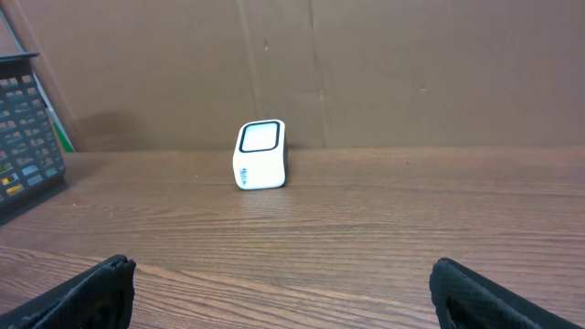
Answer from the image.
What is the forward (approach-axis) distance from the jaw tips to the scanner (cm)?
39.4 cm
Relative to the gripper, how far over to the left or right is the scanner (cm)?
left by 5.2 cm
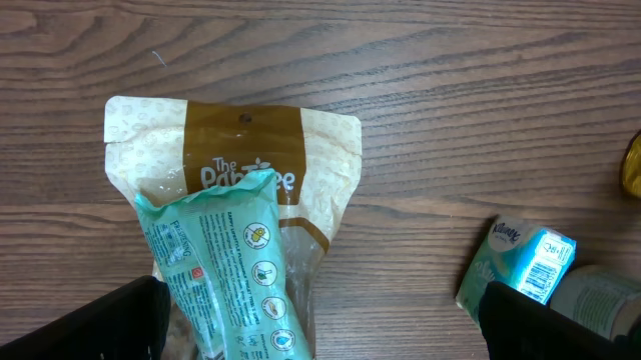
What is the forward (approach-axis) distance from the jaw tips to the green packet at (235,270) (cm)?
5.3 cm
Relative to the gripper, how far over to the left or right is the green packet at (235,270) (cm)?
left by 4.1 cm
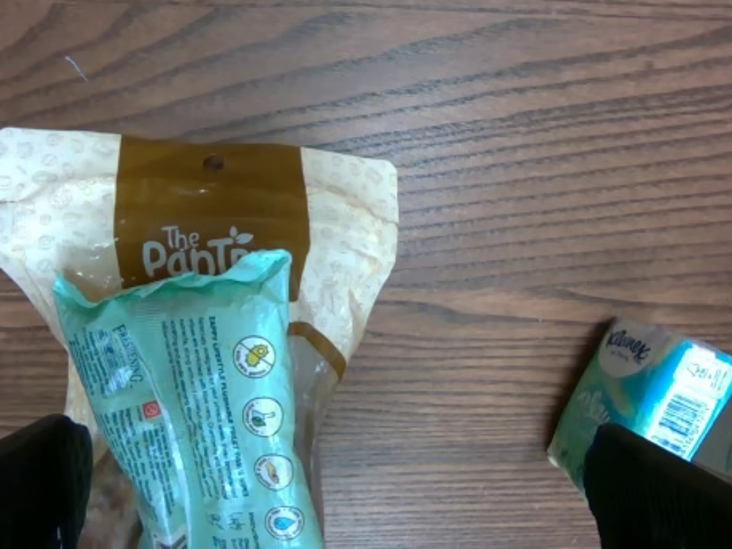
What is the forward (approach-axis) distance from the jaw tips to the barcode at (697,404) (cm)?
7.8 cm
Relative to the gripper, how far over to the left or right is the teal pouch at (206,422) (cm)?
left by 3.8 cm
